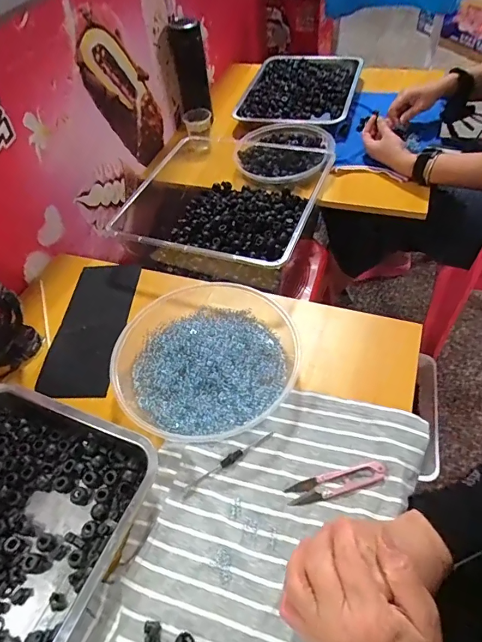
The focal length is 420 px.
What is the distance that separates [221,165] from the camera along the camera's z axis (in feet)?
2.961

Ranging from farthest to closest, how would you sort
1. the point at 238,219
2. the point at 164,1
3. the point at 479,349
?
the point at 479,349 > the point at 164,1 > the point at 238,219

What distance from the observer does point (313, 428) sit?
1.558 ft

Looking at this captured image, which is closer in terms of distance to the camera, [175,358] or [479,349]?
[175,358]

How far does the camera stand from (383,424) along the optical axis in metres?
0.466

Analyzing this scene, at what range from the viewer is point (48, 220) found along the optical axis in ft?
2.305

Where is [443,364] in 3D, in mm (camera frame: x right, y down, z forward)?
(544, 117, 1124)

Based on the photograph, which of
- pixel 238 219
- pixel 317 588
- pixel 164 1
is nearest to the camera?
pixel 317 588

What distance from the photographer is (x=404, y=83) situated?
3.944 ft

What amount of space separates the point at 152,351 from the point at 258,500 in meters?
0.231

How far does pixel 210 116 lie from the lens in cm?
94.1

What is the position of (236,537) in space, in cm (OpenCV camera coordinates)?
(-0.5, 21.3, 41.1)

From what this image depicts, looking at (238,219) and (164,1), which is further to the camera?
(164,1)

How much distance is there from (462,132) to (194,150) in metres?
0.666

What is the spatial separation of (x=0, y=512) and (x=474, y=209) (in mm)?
921

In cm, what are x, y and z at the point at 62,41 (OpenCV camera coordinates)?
(-27.6, -43.3, 64.6)

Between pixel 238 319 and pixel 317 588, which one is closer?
pixel 317 588

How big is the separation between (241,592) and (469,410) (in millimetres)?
873

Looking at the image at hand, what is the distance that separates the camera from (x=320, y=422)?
18.88 inches

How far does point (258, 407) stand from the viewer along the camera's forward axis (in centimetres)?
48.4

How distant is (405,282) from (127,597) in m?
1.186

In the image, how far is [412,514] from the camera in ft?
1.249

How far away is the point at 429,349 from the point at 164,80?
2.905 ft
